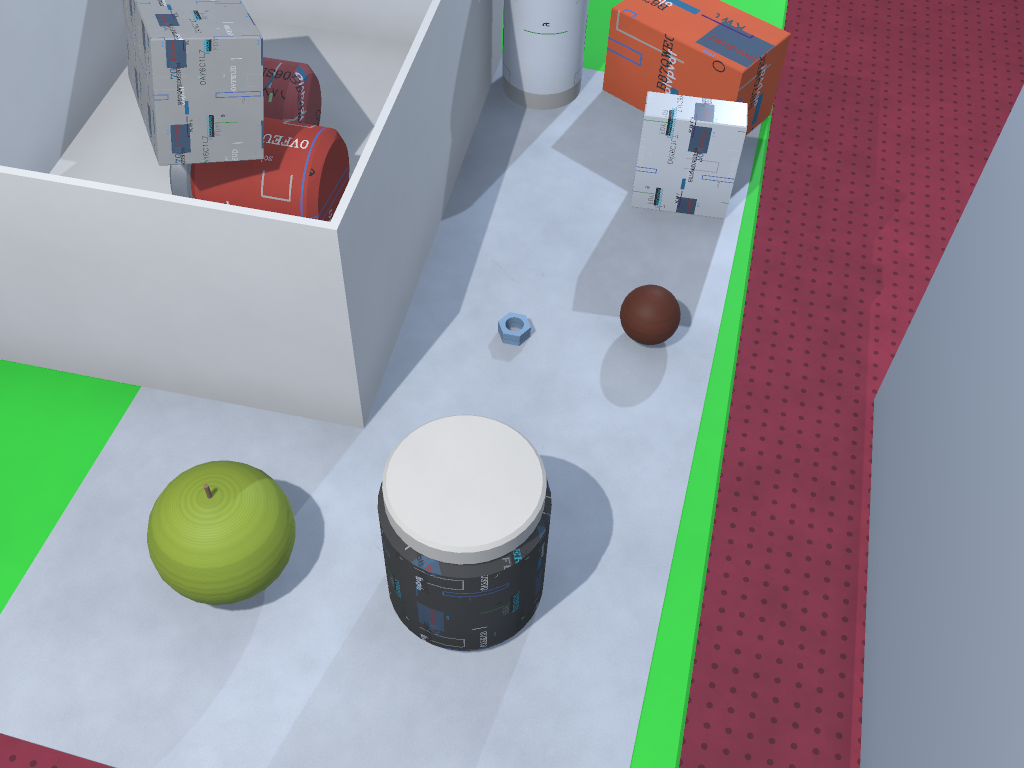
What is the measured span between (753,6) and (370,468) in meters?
0.589

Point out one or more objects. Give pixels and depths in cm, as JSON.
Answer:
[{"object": "jar", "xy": [465, 531], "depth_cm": 51.0}, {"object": "ball", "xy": [650, 314], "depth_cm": 69.6}]

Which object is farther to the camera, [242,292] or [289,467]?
[289,467]

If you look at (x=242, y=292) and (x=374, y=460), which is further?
(x=374, y=460)

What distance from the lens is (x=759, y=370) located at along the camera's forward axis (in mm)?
1540

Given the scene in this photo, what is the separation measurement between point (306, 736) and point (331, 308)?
225mm

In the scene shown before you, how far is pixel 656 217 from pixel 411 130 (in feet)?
0.733

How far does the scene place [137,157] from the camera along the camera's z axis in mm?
824

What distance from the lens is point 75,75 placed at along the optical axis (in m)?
0.821

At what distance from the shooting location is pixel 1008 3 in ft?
7.004

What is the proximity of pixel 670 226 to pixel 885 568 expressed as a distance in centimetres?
65.1

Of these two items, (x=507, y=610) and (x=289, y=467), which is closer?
(x=507, y=610)

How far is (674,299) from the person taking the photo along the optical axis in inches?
27.80

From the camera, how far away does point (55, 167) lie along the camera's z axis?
0.815m

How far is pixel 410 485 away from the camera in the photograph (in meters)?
0.525

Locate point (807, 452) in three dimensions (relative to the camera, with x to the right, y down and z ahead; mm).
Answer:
(396, 92, 1455)

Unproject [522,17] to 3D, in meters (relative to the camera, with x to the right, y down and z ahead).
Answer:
(0.008, -0.276, 0.817)

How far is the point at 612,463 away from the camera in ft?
2.185
